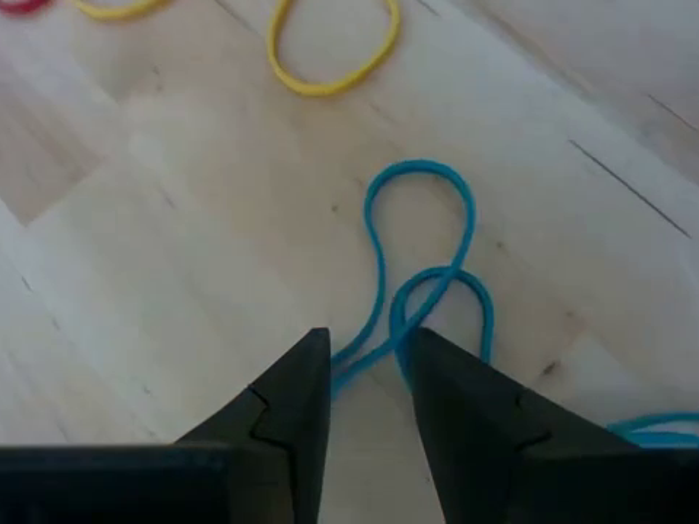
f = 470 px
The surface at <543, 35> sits 131 millimetres from the camera.
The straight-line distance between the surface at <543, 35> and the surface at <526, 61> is 10 millimetres.
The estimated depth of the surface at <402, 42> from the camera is 134 millimetres.
